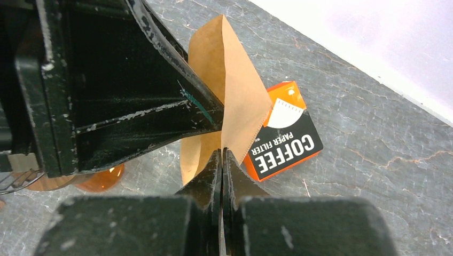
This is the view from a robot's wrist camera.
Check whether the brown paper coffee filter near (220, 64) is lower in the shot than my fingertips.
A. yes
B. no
B
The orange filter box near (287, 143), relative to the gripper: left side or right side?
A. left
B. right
B
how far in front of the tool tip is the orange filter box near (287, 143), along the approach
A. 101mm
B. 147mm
B
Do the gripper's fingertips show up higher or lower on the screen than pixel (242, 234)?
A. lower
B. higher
B
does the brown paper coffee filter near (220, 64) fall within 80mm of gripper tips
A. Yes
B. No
A
